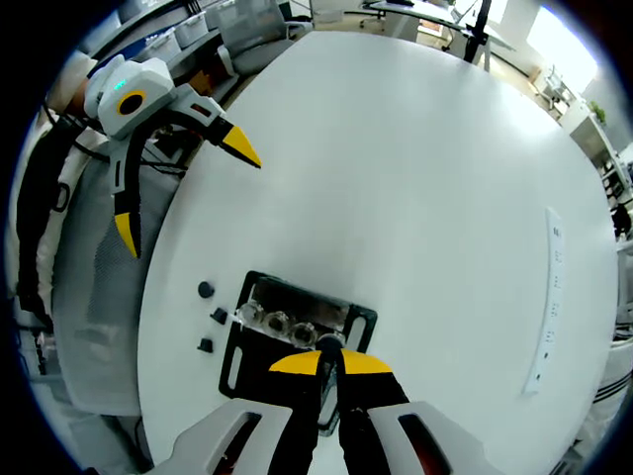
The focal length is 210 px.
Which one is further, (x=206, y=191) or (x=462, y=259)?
(x=206, y=191)

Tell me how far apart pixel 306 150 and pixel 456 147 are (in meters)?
0.208

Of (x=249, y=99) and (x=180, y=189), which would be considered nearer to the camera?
(x=180, y=189)

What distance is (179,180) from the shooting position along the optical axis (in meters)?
0.261

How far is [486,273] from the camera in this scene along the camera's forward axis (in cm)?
19.0

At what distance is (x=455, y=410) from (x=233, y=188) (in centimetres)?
38.7

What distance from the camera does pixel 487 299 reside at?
183 millimetres

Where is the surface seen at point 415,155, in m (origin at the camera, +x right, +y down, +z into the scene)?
(0.113, -0.119, 0.227)

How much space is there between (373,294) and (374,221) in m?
0.075

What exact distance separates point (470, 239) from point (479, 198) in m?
0.062

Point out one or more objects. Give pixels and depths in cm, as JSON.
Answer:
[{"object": "stopper", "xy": [326, 343], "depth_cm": 12.4}, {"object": "vials", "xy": [277, 319], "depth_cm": 15.3}]

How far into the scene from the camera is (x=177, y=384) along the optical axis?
19.2 cm

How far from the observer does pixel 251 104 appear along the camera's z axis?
273 millimetres

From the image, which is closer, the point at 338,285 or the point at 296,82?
the point at 338,285

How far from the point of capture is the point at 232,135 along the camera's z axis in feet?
0.535

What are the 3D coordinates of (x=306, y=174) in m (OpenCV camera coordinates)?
(-0.022, -0.089, 0.232)

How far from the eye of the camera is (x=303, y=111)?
0.843 ft

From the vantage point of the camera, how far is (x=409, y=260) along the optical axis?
202mm
